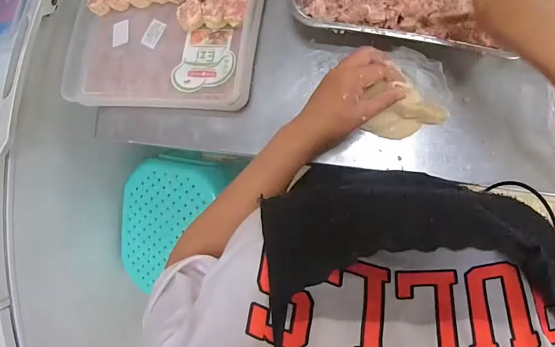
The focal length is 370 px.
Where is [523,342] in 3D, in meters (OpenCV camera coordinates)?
(0.140, 0.103, 0.168)

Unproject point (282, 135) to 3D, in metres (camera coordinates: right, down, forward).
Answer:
(0.005, -0.042, 0.411)

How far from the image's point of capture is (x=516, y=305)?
7.44 inches

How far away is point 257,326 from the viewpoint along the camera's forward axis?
0.709 feet

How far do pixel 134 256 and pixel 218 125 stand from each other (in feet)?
1.56

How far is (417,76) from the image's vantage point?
1.574 ft

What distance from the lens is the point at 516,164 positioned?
1.507 ft

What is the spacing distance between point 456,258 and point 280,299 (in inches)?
4.88

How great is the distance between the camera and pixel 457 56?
18.34 inches

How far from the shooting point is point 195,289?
0.28 m

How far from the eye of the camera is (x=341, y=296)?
0.23 metres

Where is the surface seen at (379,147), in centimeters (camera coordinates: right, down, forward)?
(14.0, -3.6, 49.6)

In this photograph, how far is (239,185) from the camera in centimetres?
41.0

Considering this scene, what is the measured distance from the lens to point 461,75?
471 mm
